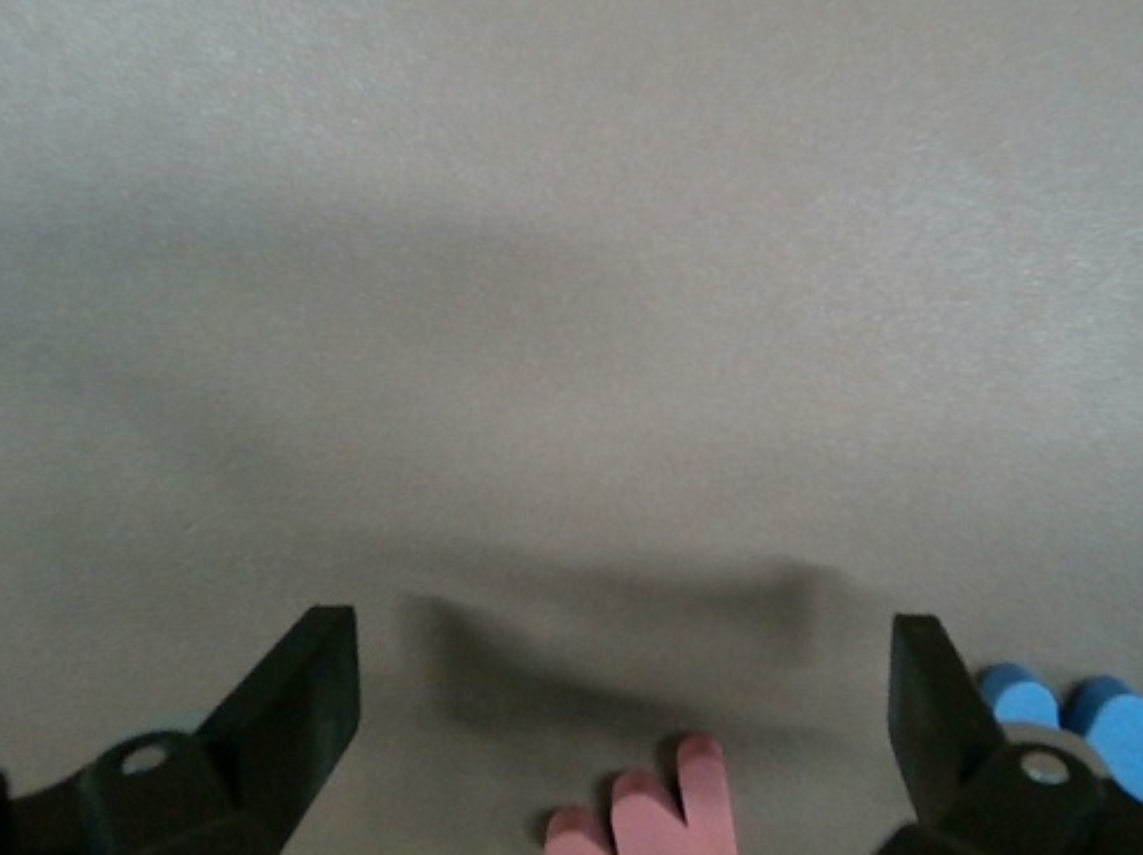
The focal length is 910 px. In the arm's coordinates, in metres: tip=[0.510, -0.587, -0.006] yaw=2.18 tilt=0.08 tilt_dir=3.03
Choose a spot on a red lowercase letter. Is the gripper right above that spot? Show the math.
Red lowercase letter: pixel (653, 811)
Going straight down, the gripper lands at: (626, 652)
Gap right in the picture: about 0.004 m
Gap up in the picture: about -0.026 m
Picture right, in the arm's axes = (cos(yaw), sin(yaw)) = (cos(2.18), sin(2.18)) = (-0.572, 0.820)
Picture up, in the arm's axes = (-sin(yaw), cos(yaw)) = (-0.820, -0.572)
Move = gap right * picture right + gap up * picture up = 0.004 * (-0.572, 0.820) + (-0.026) * (-0.820, -0.572) = (0.019, 0.018) m
Goal = tip + move = (0.510, -0.587) + (0.019, 0.018) = (0.529, -0.569) m
Length of the move = sqrt(0.019^2 + 0.018^2) = 0.026 m
Lined up (within 0.02 m)? 0.026 >= 0.02, so no
